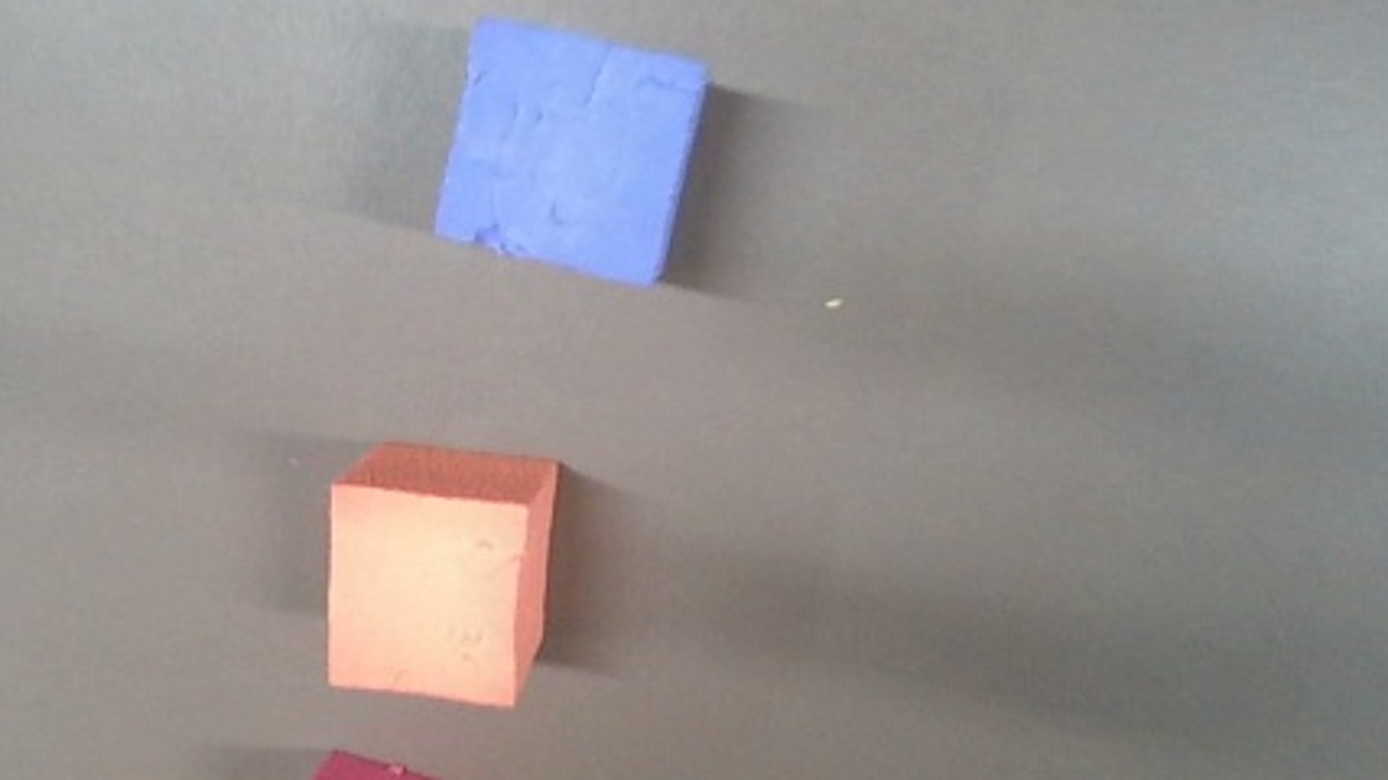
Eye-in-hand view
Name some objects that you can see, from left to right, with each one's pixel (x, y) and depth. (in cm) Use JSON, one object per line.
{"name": "orange cube", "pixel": [440, 557], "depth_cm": 36.2}
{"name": "blue cube", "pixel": [570, 151], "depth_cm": 32.9}

